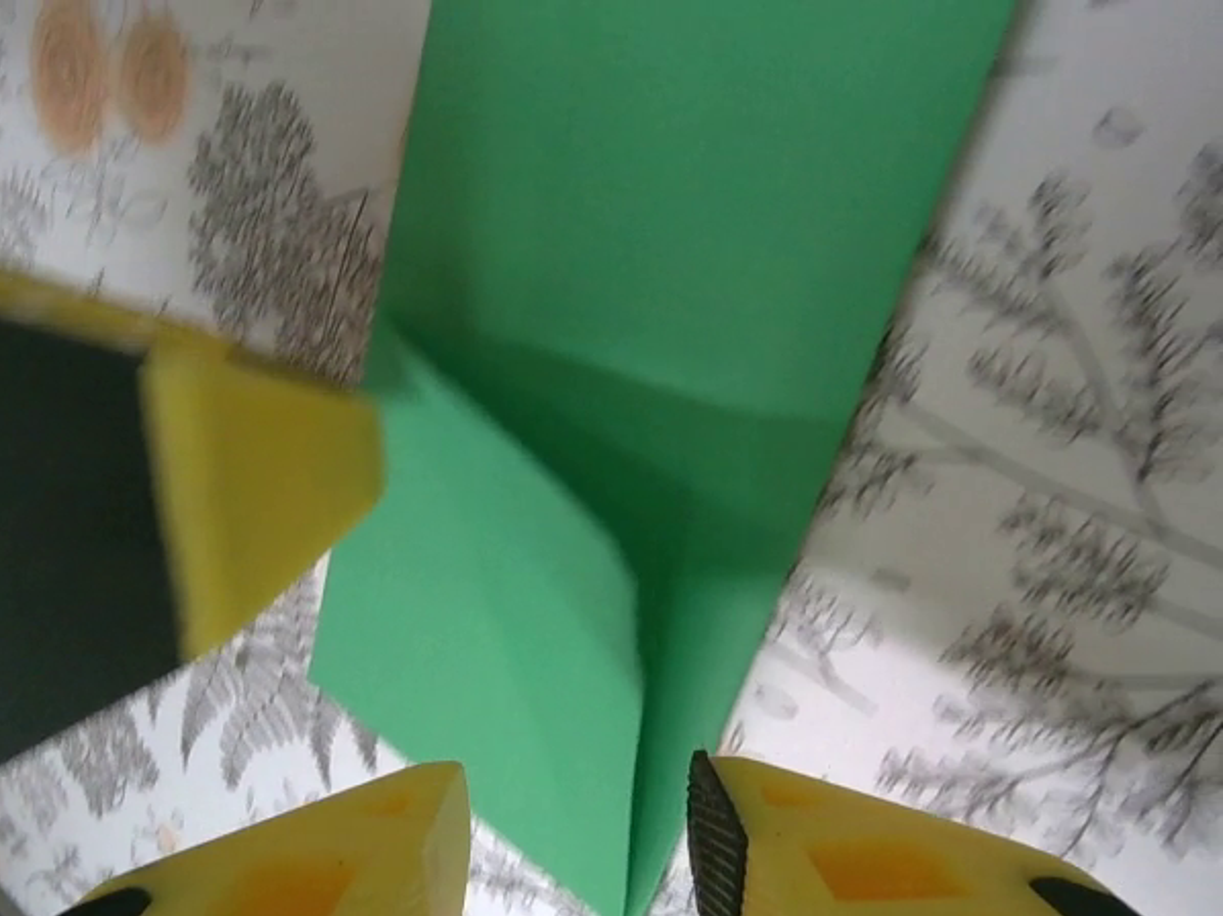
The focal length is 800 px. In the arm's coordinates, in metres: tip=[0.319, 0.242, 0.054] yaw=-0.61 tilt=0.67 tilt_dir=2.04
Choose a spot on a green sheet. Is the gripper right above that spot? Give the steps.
Green sheet: at (665, 205)
Spot straight below the gripper: (729, 681)
Gap right in the image ≈ -0.011 m
Gap up in the image ≈ 0.074 m
Image right, in the arm's axes = (cos(yaw), sin(yaw)) = (cos(-0.61), sin(-0.61)) = (0.820, -0.573)
Image up, in the arm's axes = (-sin(yaw), cos(yaw)) = (0.573, 0.820)
Move = gap right × image right + gap up × image up = -0.011 × (0.820, -0.573) + 0.074 × (0.573, 0.820) = (0.033, 0.067) m
Target = tip + move = (0.319, 0.242) + (0.033, 0.067) = (0.352, 0.309) m
Distance to move = √(0.033² + 0.067²) = 0.075 m
Lined up (within 0.02 m)? 0.075 ≥ 0.02, so no
